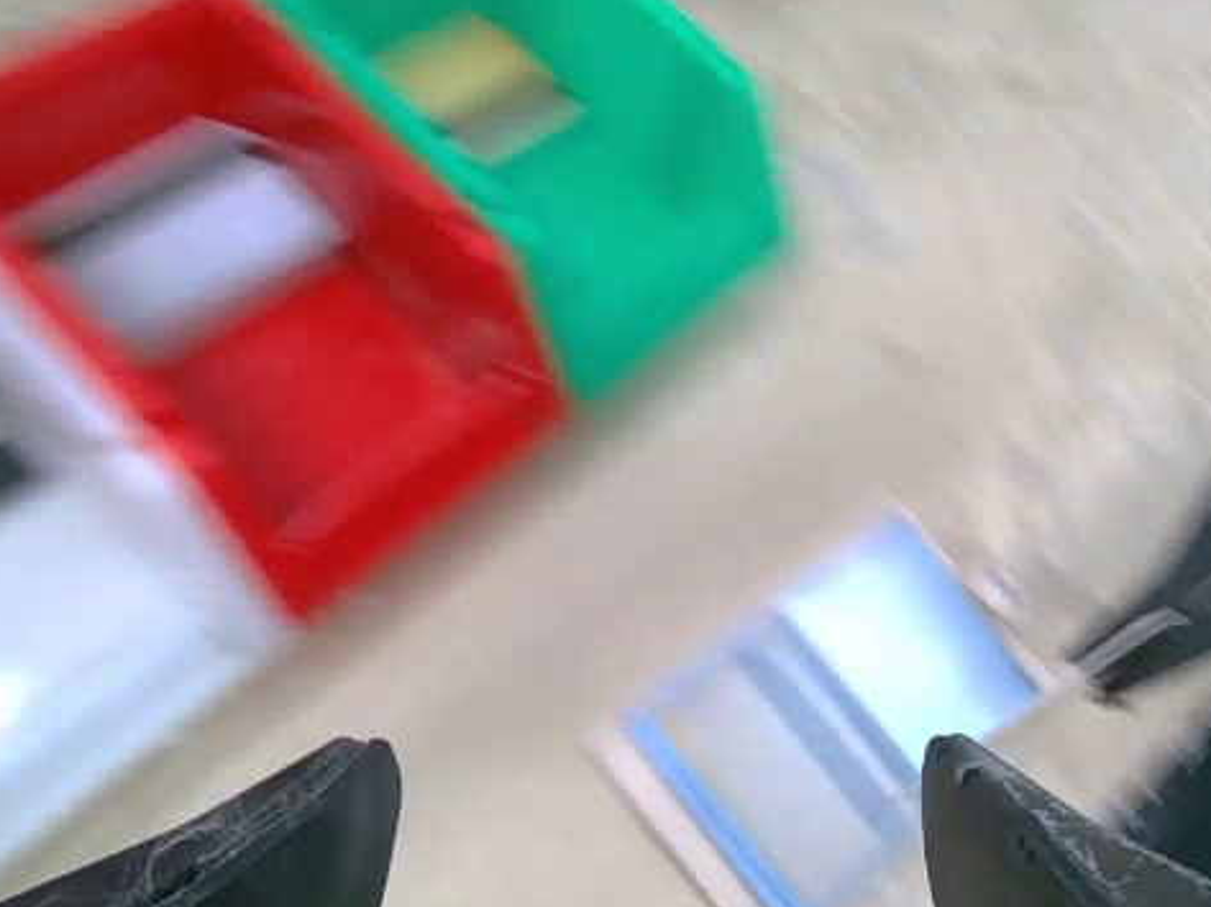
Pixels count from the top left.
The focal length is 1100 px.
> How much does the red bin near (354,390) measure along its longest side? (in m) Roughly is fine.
close to 0.18 metres
